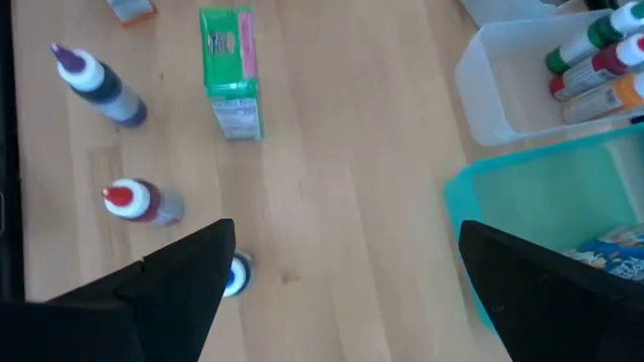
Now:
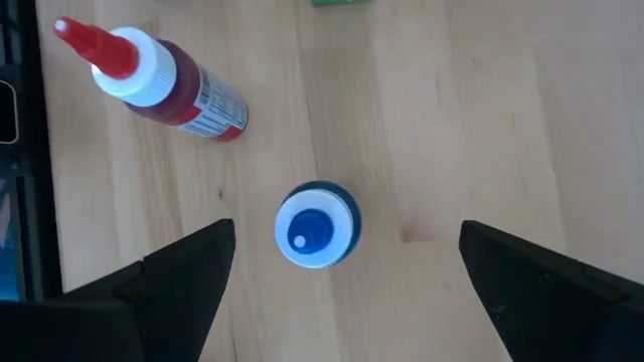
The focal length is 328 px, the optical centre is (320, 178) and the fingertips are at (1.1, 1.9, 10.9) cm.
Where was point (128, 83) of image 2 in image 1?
[124, 208]
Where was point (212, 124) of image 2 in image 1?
[163, 219]
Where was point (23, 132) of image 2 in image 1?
[6, 224]
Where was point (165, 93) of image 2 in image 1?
[143, 211]
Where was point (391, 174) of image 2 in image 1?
[275, 240]
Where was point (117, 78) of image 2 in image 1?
[118, 206]
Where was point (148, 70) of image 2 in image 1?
[137, 202]
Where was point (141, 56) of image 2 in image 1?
[134, 196]
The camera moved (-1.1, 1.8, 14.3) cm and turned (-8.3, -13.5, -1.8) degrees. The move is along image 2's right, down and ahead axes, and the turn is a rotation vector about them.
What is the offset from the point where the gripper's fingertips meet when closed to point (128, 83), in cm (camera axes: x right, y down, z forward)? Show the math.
Same point in image 1: (124, 208)
Lens distortion: small
Corrected for the turn = (124, 208) rotated by (8.3, 13.5, 1.8) degrees = (218, 155)
Shift in x = 218 − 128 = 90 px
Pixels from centre = 218 − 320 = -102 px
Depth = (focal length × move right − pixels from centre × move ahead) / shift = (328 × (-1.1) − (-102) × 14.3) / 90 = (-360.8 − (-1458.6)) / 90 = 1097.8 / 90 = 12.2 cm
Right of the camera = (x − centre x) × depth / focal length = (128 − 320) × 12.2 / 328 = -7.1 cm
Down from the camera = (y − centre y) × depth / focal length = (83 − 178) × 12.2 / 328 = -3.5 cm
Offset = (right, down, depth) − fingertips = (-7.1, -3.5, 12.2) − (1.1, 1.9, 10.9) = (-8.2, -5.4, 1.3) cm
If I closed now, would that point be between the fingertips? no
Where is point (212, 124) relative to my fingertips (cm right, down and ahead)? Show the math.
Same point in image 1: (163, 219)
Lens distortion: small
Corrected for the turn = (163, 219) rotated by (8.3, 13.5, 1.8) degrees = (250, 166)
Shift in y = 166 − 124 = 42 px
Pixels from centre = 166 − 178 = -12 px
Depth = (focal length × move down − pixels from centre × move ahead) / shift = (328 × 1.8 − (-12) × 14.3) / 42 = (590.4 − (-171.6)) / 42 = 762 / 42 = 18.1 cm
Right of the camera = (x − centre x) × depth / focal length = (212 − 320) × 18.1 / 328 = -6.0 cm
Down from the camera = (y − centre y) × depth / focal length = (124 − 178) × 18.1 / 328 = -3.0 cm
Offset = (right, down, depth) − fingertips = (-6.0, -3.0, 18.1) − (1.1, 1.9, 10.9) = (-7.1, -4.9, 7.2) cm
If I closed now, would that point be between the fingertips? no
